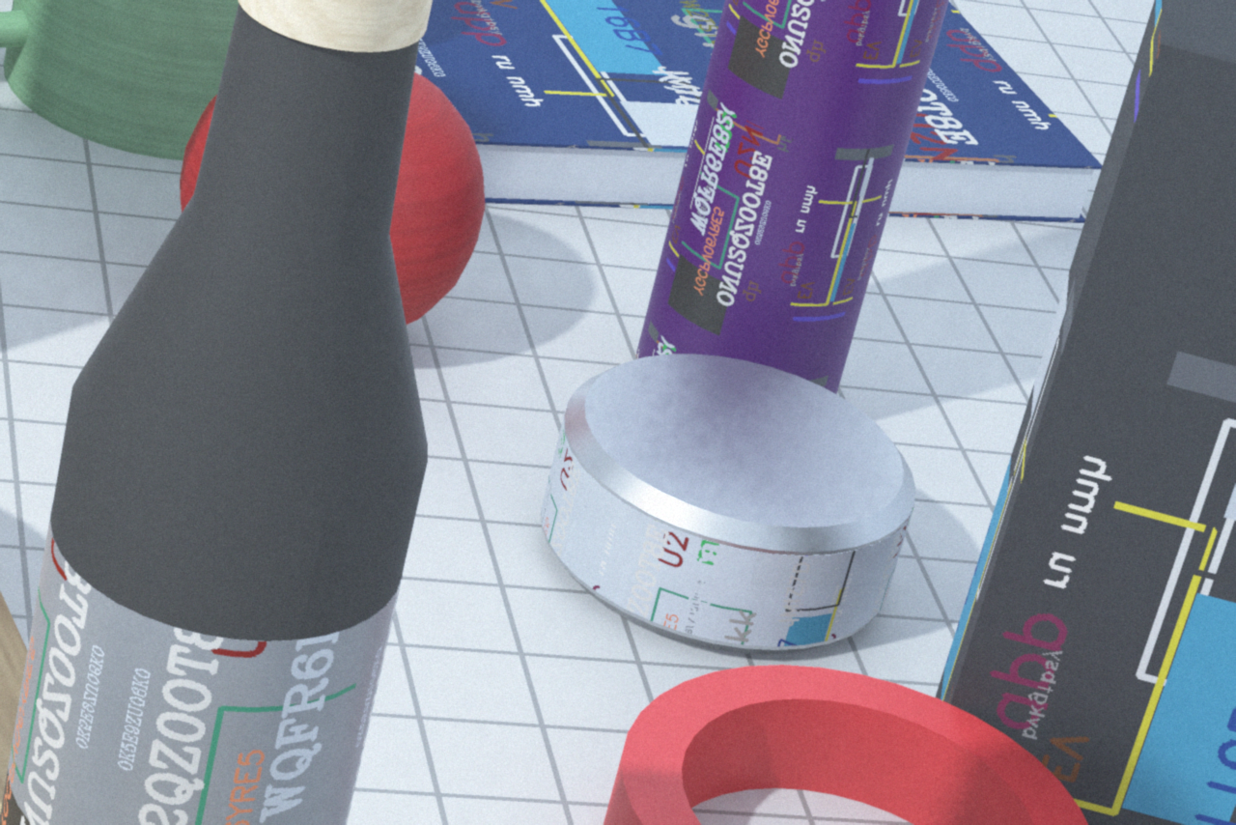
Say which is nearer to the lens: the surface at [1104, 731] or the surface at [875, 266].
The surface at [1104, 731]
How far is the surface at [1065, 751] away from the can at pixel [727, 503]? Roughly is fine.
95 millimetres
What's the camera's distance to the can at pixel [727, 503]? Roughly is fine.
823 millimetres
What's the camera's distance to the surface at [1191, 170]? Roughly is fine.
726 millimetres
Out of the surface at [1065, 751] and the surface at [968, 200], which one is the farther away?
The surface at [968, 200]
